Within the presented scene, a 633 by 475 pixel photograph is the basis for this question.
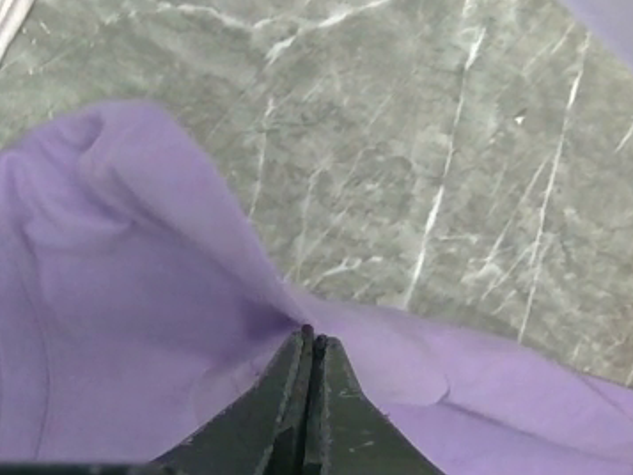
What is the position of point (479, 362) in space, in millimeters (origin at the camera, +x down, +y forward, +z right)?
(86, 469, 112)

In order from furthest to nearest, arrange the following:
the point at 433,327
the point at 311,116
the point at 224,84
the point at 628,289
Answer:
the point at 628,289 > the point at 433,327 > the point at 311,116 > the point at 224,84

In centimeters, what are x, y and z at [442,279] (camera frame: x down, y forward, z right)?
(2.8, 45.6, 8.4)

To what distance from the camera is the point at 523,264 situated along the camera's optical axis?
0.492 m

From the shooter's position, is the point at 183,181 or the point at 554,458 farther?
the point at 554,458

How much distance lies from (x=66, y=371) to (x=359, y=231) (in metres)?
0.182

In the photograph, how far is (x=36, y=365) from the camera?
1.098 feet

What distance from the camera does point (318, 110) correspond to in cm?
40.3

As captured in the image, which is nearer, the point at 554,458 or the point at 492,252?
the point at 492,252

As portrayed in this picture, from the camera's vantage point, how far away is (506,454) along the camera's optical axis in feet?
1.631

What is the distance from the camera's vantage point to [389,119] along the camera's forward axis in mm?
428

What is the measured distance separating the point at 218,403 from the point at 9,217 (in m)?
0.145

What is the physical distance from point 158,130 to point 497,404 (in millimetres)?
304

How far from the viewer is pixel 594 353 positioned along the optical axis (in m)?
0.538

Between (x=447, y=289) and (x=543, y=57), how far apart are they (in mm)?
181

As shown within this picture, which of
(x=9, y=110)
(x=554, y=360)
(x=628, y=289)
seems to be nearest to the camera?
(x=9, y=110)

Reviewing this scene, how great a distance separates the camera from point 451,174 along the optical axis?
0.454 metres

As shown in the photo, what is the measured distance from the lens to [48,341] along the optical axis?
1.106ft

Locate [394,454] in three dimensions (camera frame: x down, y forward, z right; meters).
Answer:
(0.026, 0.082, 0.009)

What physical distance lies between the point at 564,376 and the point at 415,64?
0.840 feet

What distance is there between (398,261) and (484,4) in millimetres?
181

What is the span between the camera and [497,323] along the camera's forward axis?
48.3 cm
